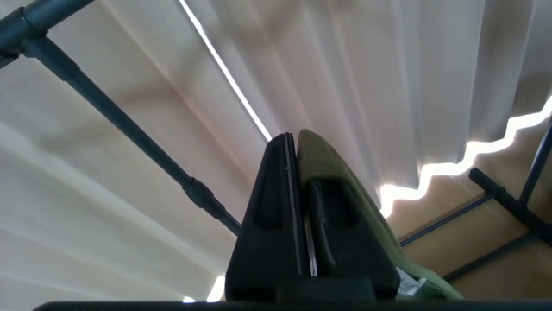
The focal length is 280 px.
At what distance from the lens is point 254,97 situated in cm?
62.4

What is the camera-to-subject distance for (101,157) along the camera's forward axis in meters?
0.633

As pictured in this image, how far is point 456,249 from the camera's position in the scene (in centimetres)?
94.8

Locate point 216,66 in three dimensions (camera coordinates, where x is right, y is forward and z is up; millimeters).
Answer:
(-109, 557, 173)

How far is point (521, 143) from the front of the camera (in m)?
1.057

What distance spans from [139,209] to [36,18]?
1.904ft

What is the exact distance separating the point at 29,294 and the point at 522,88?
5.544ft

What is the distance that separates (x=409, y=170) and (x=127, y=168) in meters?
0.906

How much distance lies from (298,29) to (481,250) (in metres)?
0.918

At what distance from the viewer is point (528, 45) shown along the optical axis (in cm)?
81.0

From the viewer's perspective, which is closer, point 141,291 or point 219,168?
point 219,168

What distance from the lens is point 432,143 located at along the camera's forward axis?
101.7 cm

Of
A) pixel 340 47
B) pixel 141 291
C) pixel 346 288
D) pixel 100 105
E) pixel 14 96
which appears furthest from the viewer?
pixel 141 291

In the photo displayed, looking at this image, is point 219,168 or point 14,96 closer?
point 14,96

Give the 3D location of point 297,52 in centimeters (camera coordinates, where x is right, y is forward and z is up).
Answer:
(5.4, 61.2, 22.1)

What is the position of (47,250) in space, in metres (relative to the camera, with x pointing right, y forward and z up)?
(-0.601, 0.756, -0.257)

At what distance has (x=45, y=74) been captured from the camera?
502mm

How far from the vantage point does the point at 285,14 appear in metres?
0.550

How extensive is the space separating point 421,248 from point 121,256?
1006 mm

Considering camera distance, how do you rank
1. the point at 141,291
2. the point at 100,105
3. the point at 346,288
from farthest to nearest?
the point at 141,291
the point at 100,105
the point at 346,288

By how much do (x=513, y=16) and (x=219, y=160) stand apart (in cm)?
84.4

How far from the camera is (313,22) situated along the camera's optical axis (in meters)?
0.555

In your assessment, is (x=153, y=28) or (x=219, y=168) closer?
(x=153, y=28)
